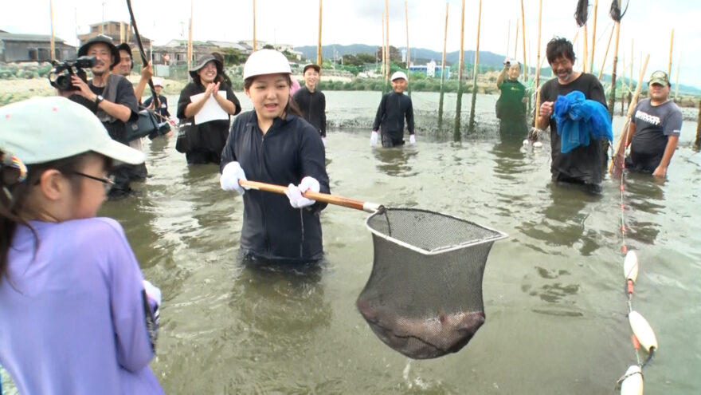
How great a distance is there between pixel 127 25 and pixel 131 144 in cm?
1218

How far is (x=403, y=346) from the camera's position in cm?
252

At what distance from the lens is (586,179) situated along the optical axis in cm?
639

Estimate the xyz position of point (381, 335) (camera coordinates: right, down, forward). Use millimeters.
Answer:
(181, 793, 2631)

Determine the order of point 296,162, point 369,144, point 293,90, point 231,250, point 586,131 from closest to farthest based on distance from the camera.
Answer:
point 296,162
point 231,250
point 586,131
point 293,90
point 369,144

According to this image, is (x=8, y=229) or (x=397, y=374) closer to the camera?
(x=8, y=229)

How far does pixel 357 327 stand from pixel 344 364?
17.4 inches

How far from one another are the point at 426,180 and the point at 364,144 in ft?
15.8

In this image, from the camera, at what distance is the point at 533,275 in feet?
14.0

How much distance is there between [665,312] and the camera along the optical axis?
3.63 metres

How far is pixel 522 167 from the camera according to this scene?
9328 millimetres

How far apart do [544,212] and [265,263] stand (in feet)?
13.1

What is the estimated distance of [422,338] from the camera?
8.07 ft

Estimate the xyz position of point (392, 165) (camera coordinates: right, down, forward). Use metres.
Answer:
(0.86, -0.66, 9.43)

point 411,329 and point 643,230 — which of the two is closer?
point 411,329

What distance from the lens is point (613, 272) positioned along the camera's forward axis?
14.2ft

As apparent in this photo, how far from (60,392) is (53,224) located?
47 centimetres

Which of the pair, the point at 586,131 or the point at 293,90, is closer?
the point at 586,131

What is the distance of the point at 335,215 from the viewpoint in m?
6.02

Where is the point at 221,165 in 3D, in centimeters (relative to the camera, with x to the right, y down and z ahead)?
(-103, -26, 368)

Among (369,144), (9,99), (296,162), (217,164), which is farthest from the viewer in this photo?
(9,99)

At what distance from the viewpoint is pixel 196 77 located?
6512mm

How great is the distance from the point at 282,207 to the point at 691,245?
460cm
